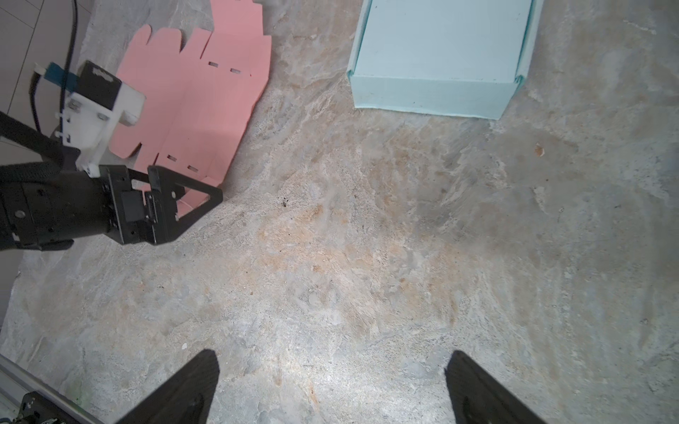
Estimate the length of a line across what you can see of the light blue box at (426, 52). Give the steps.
Physical size ≈ 15.6 cm
Edge pixels: (353, 47), (530, 60)
Size in pixels = √((530 - 353)² + (60 - 47)²) = 177 px
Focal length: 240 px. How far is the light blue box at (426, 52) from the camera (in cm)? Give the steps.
Depth = focal length · physical size / size in pixels = 240 · 15.6 / 177 = 21.2 cm
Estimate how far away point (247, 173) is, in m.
0.316
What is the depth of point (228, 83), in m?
0.346
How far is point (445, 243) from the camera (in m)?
0.235
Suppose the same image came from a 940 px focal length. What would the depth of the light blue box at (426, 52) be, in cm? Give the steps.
Depth = focal length · physical size / size in pixels = 940 · 15.6 / 177 = 82.8 cm
